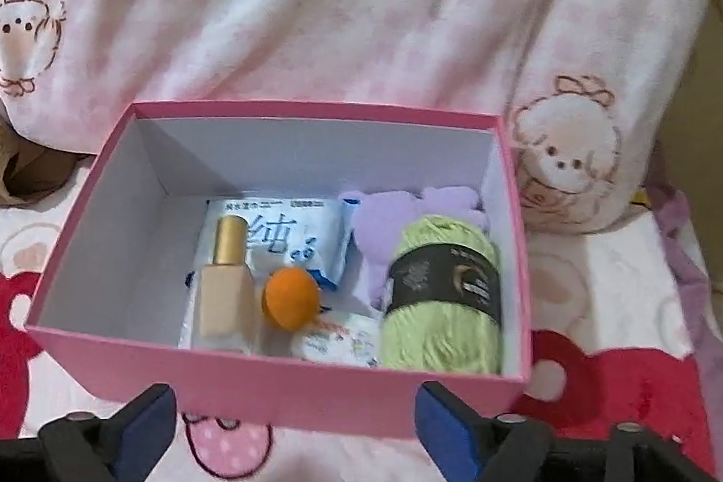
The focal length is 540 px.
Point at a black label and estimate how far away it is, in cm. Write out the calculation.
Position in the image: (440, 270)
Endpoints: (388, 275), (499, 286)
Span in the image = sqrt((499 - 388)^2 + (286 - 275)^2) = 112 px
Actual span ≈ 7.1 cm
Distance = focal length * actual span / span in the image = 540 * 7.1 / 112 = 34.2 cm
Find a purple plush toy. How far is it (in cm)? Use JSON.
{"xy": [380, 215], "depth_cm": 41.0}
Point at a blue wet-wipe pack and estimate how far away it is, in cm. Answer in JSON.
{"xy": [291, 231], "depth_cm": 41.9}
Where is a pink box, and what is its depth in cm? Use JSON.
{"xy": [108, 310], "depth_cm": 38.8}
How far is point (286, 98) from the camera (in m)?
0.425
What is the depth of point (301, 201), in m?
0.429
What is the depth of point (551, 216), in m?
0.411
